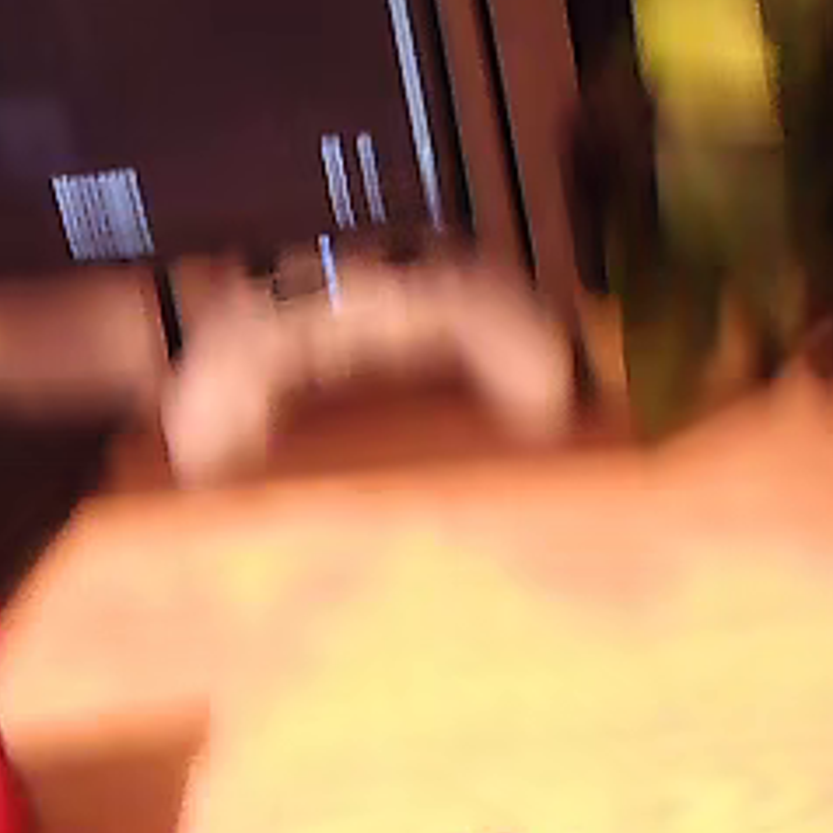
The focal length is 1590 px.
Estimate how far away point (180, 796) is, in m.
0.45
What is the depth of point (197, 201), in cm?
47.8
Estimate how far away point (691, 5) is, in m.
0.42
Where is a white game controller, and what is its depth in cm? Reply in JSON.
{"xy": [390, 320], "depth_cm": 60.7}
